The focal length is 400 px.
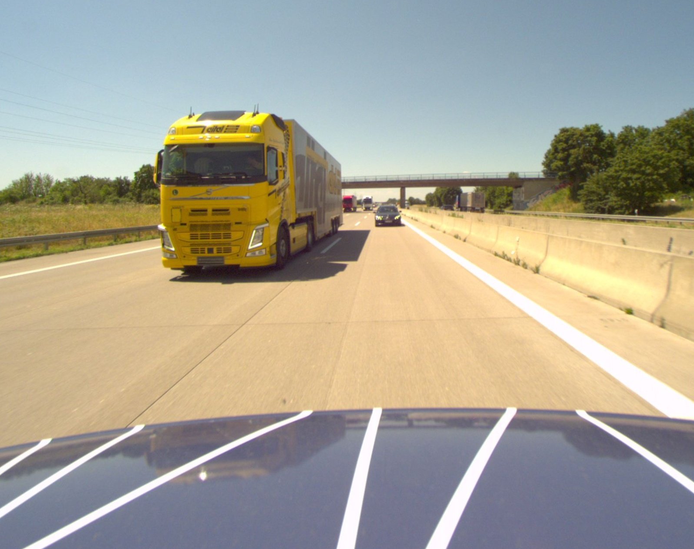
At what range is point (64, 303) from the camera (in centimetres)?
797

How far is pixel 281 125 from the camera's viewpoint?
1015 centimetres

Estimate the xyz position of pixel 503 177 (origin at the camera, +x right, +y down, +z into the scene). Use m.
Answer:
(28.47, -17.38, 67.96)

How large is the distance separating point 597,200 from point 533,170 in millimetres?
22321

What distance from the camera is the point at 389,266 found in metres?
10.7

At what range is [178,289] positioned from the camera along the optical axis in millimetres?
8873

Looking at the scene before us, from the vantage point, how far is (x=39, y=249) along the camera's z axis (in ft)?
54.4

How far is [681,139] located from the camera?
177 feet

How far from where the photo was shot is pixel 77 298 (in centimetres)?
826

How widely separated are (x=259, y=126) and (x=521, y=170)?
68280 millimetres

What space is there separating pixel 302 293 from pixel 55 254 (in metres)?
13.5

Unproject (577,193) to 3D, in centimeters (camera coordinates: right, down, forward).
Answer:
(3660, -1266, 5882)

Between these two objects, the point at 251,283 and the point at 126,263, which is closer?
the point at 251,283

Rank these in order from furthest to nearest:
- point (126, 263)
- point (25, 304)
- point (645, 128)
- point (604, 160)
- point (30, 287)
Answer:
point (645, 128), point (604, 160), point (126, 263), point (30, 287), point (25, 304)

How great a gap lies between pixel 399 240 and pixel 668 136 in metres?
60.1

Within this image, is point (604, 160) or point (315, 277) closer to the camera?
point (315, 277)

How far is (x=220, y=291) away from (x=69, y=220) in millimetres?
19854

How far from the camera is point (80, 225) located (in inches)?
914

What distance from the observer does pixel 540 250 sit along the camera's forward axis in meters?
8.19

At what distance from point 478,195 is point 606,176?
24327 millimetres

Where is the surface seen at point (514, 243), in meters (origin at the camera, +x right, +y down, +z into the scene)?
(4.29, -0.79, 9.82)

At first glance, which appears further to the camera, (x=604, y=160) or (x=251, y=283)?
(x=604, y=160)

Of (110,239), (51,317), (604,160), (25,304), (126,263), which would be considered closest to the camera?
(51,317)
